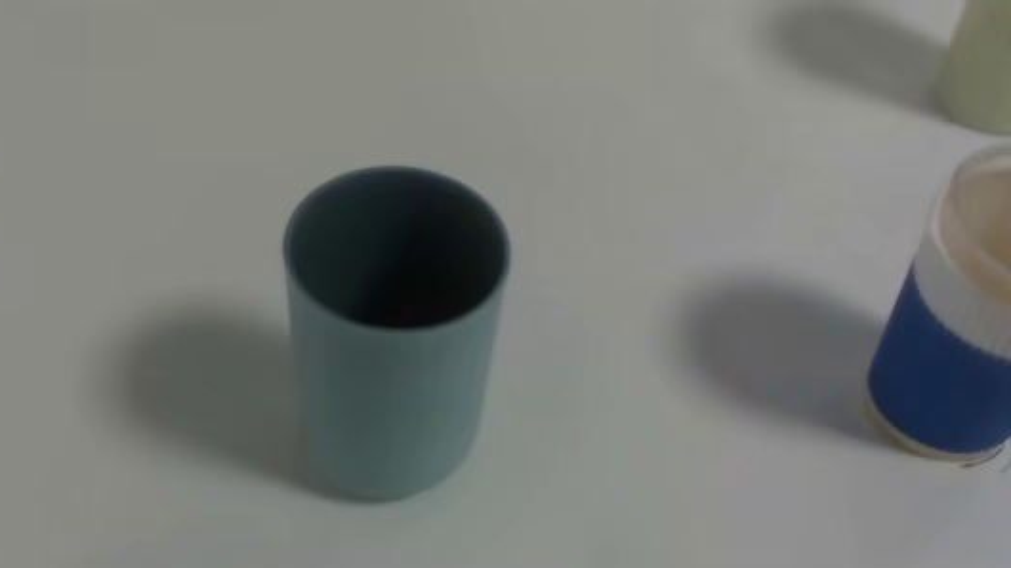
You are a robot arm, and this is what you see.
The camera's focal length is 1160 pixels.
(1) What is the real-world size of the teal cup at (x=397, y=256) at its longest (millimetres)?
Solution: It comes to about 108 millimetres.
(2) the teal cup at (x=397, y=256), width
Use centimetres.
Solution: Around 6.1 centimetres across.
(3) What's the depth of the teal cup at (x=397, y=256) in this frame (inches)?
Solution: Its depth is about 14.9 inches.
